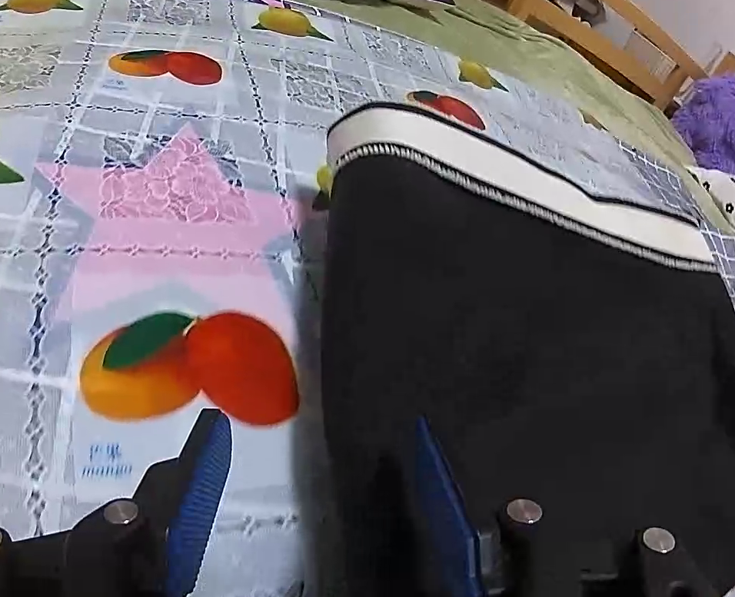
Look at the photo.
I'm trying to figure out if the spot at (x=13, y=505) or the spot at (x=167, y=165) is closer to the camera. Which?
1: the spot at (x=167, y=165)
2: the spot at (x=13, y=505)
2: the spot at (x=13, y=505)

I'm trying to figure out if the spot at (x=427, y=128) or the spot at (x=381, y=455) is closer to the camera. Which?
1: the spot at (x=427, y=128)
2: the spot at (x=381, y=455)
2: the spot at (x=381, y=455)

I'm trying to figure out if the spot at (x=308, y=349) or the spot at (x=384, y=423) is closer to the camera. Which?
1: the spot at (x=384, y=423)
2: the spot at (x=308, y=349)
1: the spot at (x=384, y=423)

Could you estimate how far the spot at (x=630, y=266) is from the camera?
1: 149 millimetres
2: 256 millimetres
2: 256 millimetres

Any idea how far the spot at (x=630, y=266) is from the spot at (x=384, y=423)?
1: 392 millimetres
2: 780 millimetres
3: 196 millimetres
3: 196 millimetres

